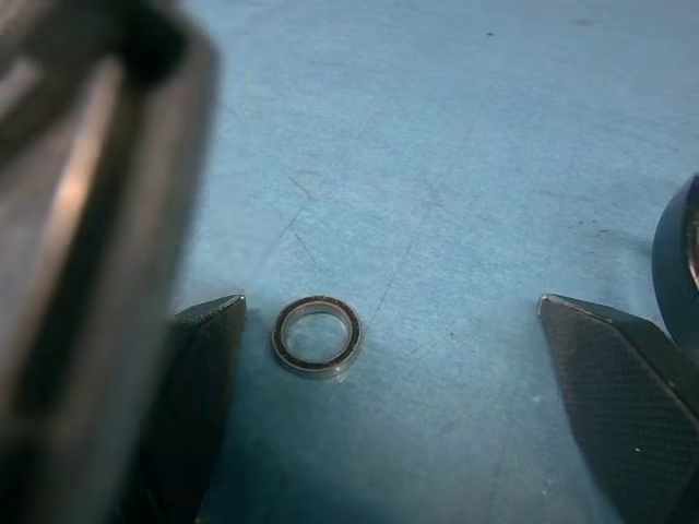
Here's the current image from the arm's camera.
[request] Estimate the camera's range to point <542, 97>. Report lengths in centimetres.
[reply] I'd say 17.9 cm.
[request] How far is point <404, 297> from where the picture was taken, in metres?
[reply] Around 0.114 m.
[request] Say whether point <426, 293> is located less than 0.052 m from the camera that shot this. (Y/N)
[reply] N
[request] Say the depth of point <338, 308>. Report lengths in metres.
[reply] Approximately 0.106 m.
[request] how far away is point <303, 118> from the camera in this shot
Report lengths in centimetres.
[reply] Depth: 16.9 cm.
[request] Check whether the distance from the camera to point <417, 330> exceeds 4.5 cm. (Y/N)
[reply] Y
